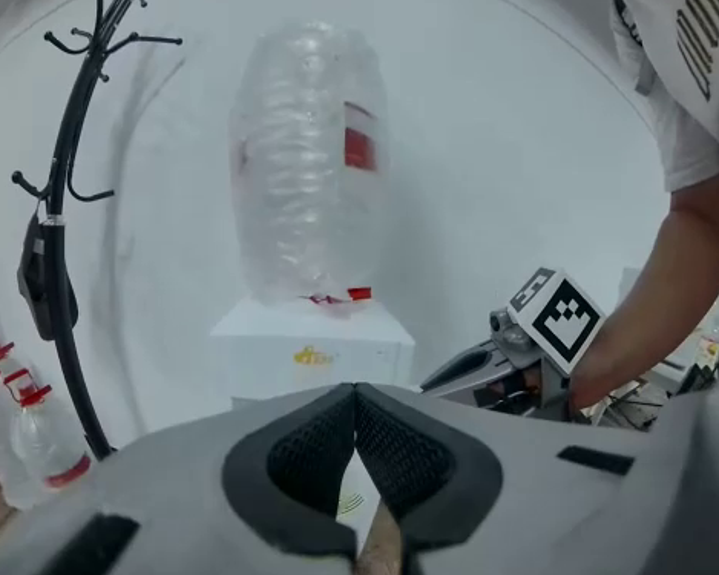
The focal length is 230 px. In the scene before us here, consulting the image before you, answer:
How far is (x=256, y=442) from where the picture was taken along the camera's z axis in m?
0.058

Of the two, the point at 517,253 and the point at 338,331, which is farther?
the point at 517,253

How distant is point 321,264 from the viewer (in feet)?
1.102

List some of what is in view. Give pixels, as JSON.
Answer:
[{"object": "black coat stand", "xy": [57, 249]}]

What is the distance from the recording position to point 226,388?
0.988ft

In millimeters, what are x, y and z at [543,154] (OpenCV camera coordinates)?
(681, -477, 645)

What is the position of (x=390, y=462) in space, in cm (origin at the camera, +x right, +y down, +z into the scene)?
(1.2, 6.8, 7.9)

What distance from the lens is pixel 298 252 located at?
1.065ft

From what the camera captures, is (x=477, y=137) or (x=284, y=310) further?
(x=477, y=137)

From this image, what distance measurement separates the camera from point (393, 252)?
603mm

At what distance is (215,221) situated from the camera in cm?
50.6

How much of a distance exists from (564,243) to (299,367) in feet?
3.257

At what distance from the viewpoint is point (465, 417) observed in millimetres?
73

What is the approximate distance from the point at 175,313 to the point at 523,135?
1238mm

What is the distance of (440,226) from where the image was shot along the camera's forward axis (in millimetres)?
615

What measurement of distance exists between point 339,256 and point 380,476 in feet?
0.958

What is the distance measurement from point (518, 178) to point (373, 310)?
0.680m

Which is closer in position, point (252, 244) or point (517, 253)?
point (252, 244)
